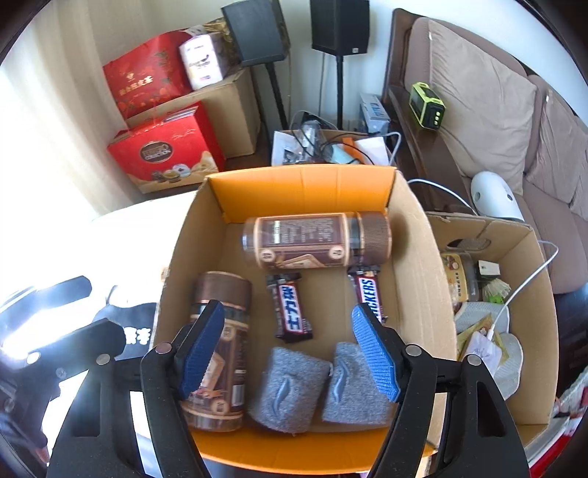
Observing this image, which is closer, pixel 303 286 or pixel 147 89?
pixel 303 286

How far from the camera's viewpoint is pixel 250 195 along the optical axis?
0.279 meters

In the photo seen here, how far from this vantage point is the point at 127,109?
0.450 meters

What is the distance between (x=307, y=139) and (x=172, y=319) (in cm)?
55.5

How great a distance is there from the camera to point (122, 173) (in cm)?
55.4

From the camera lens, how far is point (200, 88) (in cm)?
49.0

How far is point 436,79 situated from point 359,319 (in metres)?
0.757

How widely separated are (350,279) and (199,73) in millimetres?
632

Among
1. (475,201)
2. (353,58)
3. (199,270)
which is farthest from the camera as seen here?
(353,58)

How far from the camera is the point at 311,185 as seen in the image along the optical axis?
26.4cm

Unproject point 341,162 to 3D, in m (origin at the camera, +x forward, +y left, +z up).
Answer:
(0.557, -0.142, 0.214)

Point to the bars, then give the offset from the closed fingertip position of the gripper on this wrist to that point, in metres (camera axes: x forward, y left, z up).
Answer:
(290, 313), offset (0.105, -0.002, -0.037)

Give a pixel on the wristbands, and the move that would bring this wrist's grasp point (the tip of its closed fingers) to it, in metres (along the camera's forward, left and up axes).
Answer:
(287, 390), offset (0.046, 0.002, -0.096)

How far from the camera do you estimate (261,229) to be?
0.789 feet

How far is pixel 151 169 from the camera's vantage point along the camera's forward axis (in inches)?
22.49

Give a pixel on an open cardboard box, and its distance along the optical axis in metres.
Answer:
(419, 257), 0.206 metres

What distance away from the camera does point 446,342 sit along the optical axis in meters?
0.144

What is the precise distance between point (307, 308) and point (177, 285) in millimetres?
145

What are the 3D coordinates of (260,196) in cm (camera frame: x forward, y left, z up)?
(28.1, 3.5, 6.0)

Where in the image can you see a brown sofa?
[496, 110]

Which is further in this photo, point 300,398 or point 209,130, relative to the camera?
point 209,130
